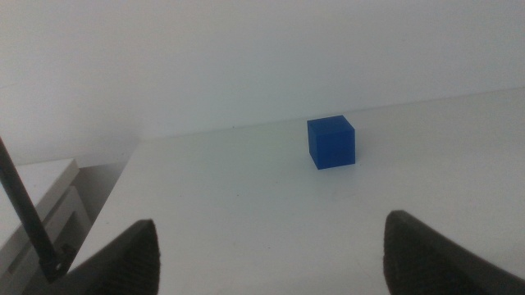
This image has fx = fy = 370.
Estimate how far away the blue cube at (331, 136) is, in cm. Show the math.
Actual span ≈ 6.7 cm
Edges: (328, 117), (336, 166)
Span in the image = √((336 − 328)² + (166 − 117)²) = 50 px
Distance = focal length × actual span ÷ span in the image = 370 × 6.7 ÷ 50 = 49.6 cm
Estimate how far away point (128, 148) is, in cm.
67.2
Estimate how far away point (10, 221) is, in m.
0.482
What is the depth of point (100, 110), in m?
0.637
